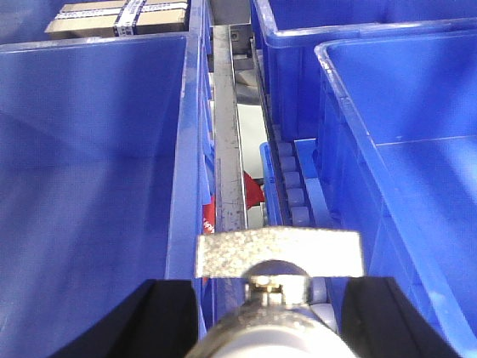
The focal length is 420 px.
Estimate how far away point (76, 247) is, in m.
0.476
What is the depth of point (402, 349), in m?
0.081
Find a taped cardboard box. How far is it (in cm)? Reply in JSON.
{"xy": [120, 17], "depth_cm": 75.3}
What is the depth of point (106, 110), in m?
0.544
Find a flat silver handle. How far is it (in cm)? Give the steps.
Location: (280, 253)
Edge pixels: (196, 252), (360, 251)
Apparent span = √((360 − 196)² + (252 − 251)²) = 164 px
True span ≈ 4.6 cm
Distance from the camera = focal length × true span / apparent span = 420 × 4.6 / 164 = 11.8 cm
